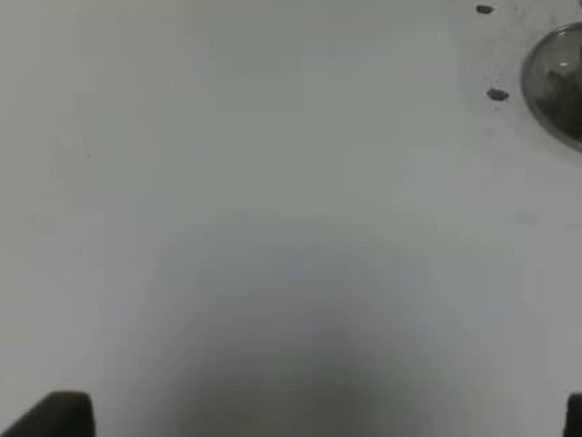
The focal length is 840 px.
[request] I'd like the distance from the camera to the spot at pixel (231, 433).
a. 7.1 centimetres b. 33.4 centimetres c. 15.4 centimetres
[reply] b
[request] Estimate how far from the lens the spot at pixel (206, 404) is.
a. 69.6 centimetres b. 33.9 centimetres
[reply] b
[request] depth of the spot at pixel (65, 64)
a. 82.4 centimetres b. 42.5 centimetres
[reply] b
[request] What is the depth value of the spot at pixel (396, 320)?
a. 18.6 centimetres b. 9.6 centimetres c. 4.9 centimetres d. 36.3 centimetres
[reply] d
